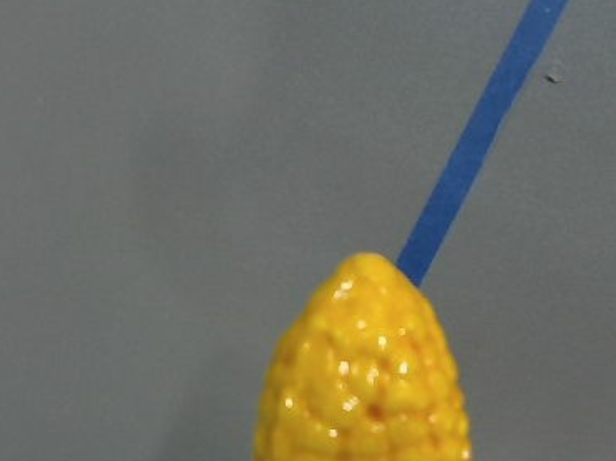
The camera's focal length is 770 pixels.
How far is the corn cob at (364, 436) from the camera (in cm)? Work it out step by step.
Actual span ≈ 3.8 cm
Edges: (255, 435), (466, 438)
Apparent span = √((466 − 255)² + (438 − 435)²) = 211 px
Depth = focal length × actual span ÷ apparent span = 770 × 3.8 ÷ 211 = 13.9 cm
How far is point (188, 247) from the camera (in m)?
0.25
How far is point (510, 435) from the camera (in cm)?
24.4
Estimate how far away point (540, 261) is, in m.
0.24
